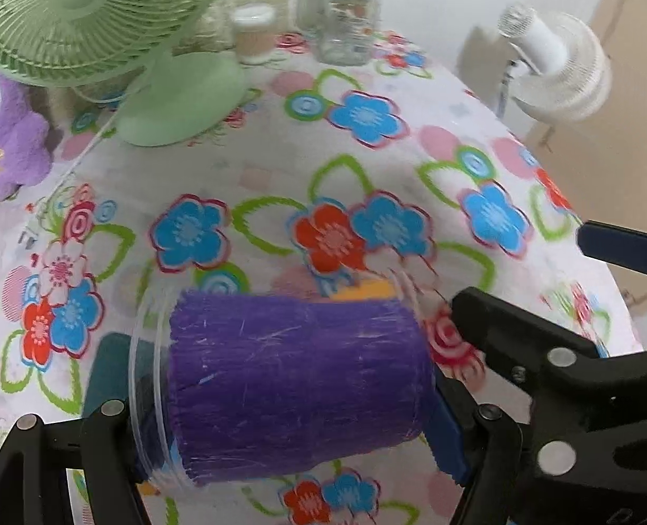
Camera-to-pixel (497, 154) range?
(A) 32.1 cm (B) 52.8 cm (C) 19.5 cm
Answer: (A) 32.1 cm
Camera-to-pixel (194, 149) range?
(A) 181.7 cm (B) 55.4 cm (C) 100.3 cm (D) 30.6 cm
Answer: (D) 30.6 cm
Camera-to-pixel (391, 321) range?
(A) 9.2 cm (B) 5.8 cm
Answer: (A) 9.2 cm
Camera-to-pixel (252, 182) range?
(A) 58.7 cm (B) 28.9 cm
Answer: (B) 28.9 cm
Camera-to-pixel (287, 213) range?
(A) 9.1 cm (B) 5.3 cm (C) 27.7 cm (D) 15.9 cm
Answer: (C) 27.7 cm
